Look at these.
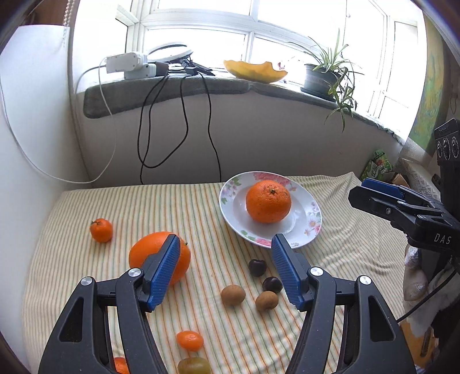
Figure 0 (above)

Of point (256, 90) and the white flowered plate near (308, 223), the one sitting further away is point (256, 90).
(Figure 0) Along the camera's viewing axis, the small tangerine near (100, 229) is 0.206 m out.
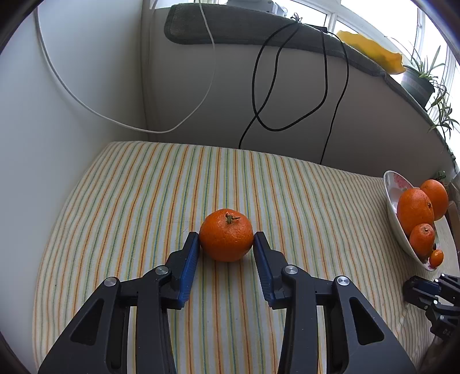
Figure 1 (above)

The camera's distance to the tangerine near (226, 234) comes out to 0.105 m.
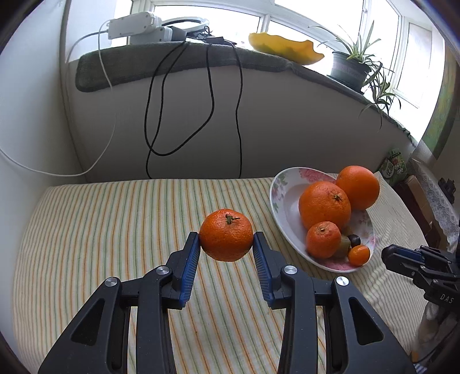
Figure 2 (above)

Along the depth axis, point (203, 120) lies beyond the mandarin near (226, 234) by 0.231 m.
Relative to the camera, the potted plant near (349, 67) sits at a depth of 0.345 m.
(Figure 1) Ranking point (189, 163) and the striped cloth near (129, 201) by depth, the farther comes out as point (189, 163).
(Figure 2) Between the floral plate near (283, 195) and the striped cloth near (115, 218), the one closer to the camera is the striped cloth.
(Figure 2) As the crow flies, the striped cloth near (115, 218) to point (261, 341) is 0.209 m.
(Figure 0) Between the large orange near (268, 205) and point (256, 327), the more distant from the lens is the large orange near (268, 205).
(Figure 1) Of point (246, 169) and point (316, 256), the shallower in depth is point (316, 256).
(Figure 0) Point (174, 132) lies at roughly 0.413 m from the camera.
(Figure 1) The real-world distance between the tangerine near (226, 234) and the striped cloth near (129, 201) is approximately 0.095 m.
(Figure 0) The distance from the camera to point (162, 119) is 0.382 m.
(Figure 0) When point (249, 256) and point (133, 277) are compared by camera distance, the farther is point (249, 256).
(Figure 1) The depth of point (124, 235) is 0.119 m.
